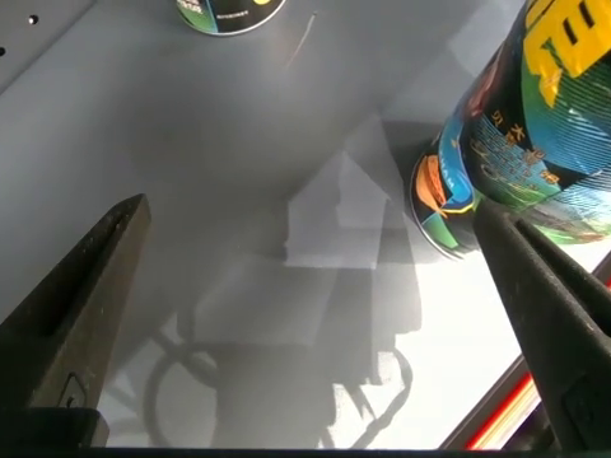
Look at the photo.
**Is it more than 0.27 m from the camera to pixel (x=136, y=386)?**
no

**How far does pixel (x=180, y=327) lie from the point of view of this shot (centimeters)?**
~18.3 cm

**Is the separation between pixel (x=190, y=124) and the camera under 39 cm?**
yes

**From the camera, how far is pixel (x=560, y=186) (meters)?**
~0.103 m

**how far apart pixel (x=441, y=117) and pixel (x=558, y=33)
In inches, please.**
~4.4 in

